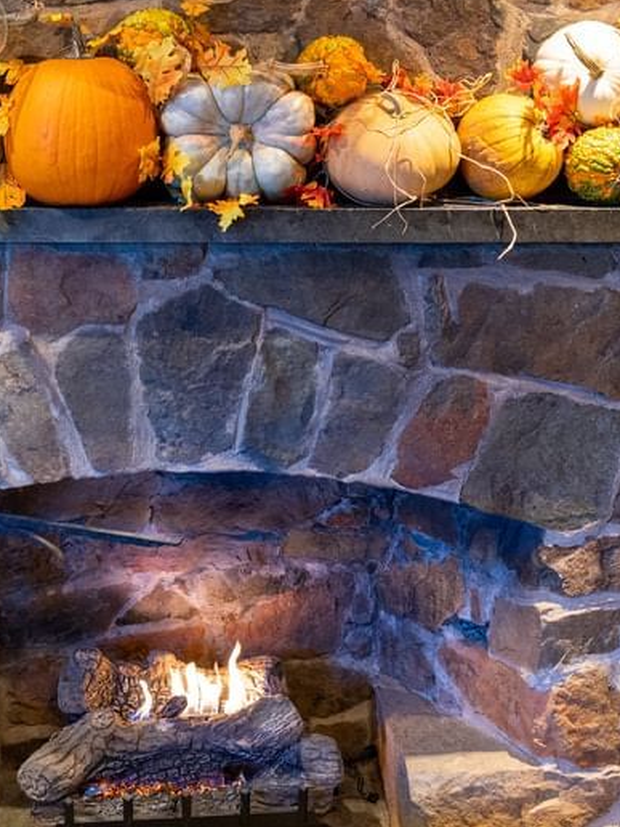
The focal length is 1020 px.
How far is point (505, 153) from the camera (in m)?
2.160
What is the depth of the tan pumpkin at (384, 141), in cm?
212.5
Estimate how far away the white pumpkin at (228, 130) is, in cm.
215.4
